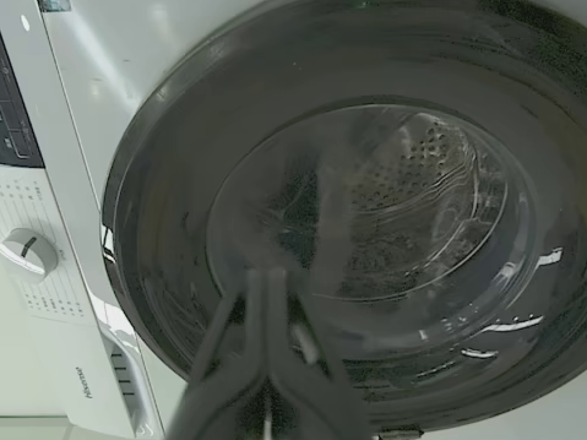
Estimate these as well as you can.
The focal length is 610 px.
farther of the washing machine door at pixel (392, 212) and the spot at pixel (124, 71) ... the washing machine door at pixel (392, 212)
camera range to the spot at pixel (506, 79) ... 434mm
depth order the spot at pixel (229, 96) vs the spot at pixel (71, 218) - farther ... the spot at pixel (71, 218)
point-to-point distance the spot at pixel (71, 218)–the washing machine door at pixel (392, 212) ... 303mm
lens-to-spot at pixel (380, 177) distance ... 567mm
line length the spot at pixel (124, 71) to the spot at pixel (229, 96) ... 92mm
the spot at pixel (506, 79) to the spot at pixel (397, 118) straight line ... 111mm
